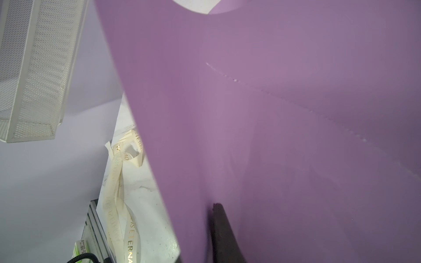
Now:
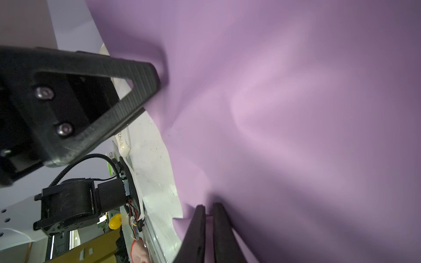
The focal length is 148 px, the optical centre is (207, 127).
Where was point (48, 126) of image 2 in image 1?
out of view
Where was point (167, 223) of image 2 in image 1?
out of view
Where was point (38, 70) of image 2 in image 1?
out of view
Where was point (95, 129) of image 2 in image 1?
out of view
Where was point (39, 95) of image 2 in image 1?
out of view
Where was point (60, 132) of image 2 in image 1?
out of view
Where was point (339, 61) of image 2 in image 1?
out of view
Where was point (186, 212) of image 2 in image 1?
out of view
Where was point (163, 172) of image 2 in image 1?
out of view
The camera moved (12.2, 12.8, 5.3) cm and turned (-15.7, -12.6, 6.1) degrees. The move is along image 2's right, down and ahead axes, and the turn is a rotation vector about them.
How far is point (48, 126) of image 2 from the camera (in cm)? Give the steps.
Same point in image 1: out of view, so can't triangulate
Depth by eye ≈ 8.7 cm
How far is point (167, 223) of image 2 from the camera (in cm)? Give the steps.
Same point in image 1: out of view, so can't triangulate
Depth by eye ≈ 18.3 cm
